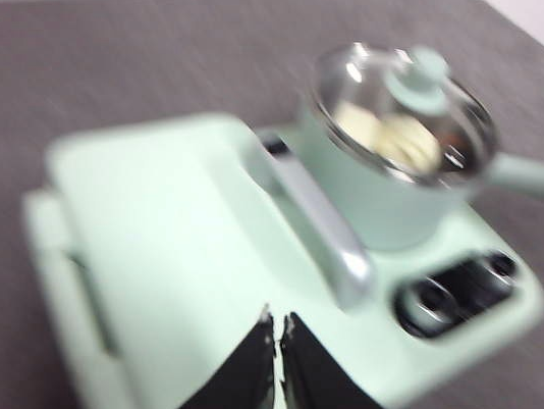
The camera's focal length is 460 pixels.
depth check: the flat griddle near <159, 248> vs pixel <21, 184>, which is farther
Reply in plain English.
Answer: Of the flat griddle near <159, 248> and pixel <21, 184>, the more distant from the viewpoint is pixel <21, 184>.
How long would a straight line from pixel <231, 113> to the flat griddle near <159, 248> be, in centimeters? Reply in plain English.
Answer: The estimated distance from the flat griddle near <159, 248> to pixel <231, 113> is 29.1 centimeters.
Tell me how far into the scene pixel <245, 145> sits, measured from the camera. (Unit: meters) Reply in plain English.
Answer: The camera is separated from pixel <245, 145> by 0.388 meters.
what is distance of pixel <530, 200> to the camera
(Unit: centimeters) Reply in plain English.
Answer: The camera sees pixel <530, 200> at a depth of 57.4 centimeters.
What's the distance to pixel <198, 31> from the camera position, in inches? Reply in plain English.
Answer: In this image, the depth of pixel <198, 31> is roughly 26.0 inches.
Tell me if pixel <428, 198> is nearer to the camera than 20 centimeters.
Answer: No
